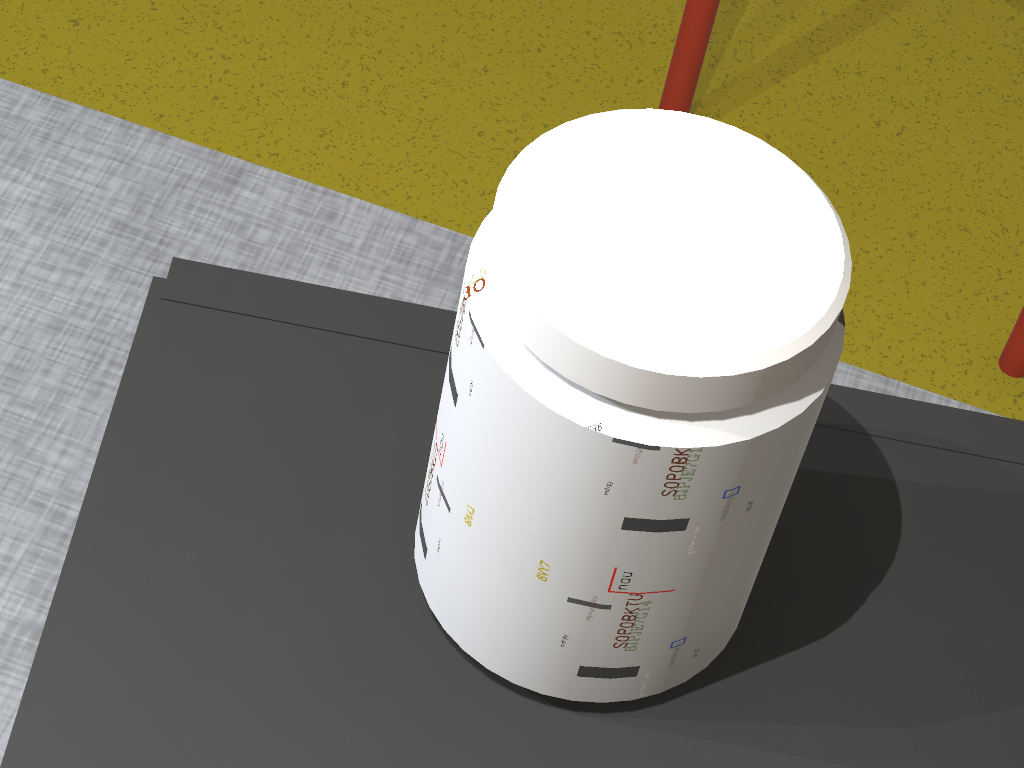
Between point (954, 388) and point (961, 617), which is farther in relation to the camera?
point (954, 388)

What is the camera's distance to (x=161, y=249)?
3.226 feet

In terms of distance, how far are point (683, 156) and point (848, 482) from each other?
5.43 inches

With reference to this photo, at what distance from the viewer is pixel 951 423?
0.615 meters

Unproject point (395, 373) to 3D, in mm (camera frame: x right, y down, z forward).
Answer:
(-29, -3, 600)

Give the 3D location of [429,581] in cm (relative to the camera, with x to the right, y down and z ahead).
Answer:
(-1.9, 4.5, 54.5)

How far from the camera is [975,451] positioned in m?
0.610

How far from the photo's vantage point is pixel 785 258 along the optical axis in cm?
47.7

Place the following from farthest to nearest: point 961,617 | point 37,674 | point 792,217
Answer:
point 961,617, point 37,674, point 792,217

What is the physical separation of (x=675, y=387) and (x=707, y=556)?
0.057 meters

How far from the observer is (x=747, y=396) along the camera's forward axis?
18.31 inches

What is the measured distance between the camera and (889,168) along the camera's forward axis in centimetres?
218.8

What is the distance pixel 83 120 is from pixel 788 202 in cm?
59.4

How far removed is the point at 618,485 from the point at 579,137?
0.239 ft

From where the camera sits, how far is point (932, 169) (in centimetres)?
219.6

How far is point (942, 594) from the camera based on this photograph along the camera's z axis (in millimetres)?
580

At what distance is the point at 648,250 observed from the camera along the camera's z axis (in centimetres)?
47.3

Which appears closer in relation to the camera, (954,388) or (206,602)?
(206,602)

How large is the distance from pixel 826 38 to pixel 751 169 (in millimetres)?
1841

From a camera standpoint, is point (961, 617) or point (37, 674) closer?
point (37, 674)

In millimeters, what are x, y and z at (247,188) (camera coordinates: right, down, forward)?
(-113, -83, 1013)

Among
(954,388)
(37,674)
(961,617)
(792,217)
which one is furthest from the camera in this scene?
(954,388)

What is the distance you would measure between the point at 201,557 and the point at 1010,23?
1919mm
